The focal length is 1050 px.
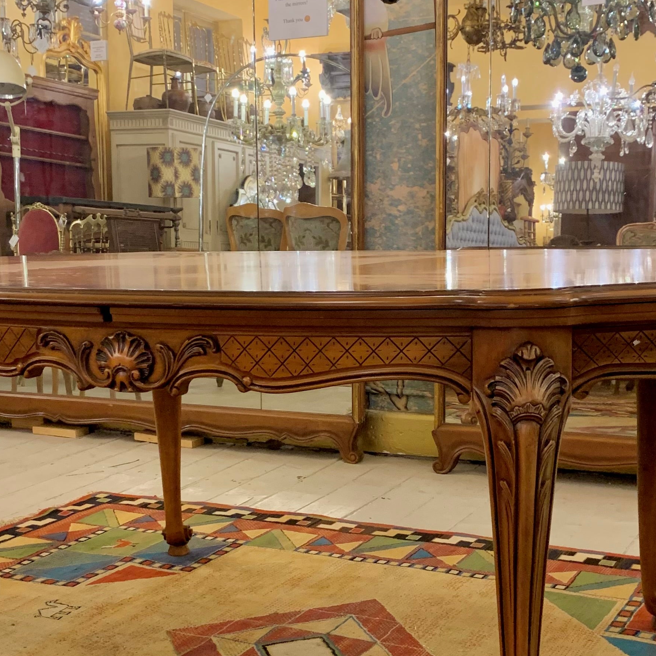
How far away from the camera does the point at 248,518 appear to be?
3.12 m

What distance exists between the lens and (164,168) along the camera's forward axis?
4.27 m

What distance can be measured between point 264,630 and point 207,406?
2060 mm

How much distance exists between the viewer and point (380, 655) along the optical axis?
2.07 m

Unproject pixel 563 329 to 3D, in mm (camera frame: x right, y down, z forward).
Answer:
(305, 2, 1357)

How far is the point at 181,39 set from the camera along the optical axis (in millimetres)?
4203

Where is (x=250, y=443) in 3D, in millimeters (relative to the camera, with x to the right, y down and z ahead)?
(-320, 476, 4275)

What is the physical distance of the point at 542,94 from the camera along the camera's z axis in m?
3.65

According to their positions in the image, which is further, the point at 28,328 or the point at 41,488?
the point at 41,488

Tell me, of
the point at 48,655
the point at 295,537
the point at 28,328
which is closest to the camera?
the point at 28,328

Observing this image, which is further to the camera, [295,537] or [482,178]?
[482,178]

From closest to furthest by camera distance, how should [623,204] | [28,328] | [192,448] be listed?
1. [28,328]
2. [623,204]
3. [192,448]

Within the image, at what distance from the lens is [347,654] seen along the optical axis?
209cm

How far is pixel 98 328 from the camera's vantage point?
1606 millimetres

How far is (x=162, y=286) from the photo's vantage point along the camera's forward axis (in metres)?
1.55

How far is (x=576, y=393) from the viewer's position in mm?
1449

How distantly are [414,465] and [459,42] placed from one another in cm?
154

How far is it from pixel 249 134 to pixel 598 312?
2.95m

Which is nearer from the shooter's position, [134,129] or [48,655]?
[48,655]

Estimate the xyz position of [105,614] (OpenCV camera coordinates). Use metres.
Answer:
(-0.50, 0.65, 2.33)

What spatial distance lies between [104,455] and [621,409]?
6.49 feet

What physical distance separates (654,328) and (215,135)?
2.96 metres

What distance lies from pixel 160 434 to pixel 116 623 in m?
0.54
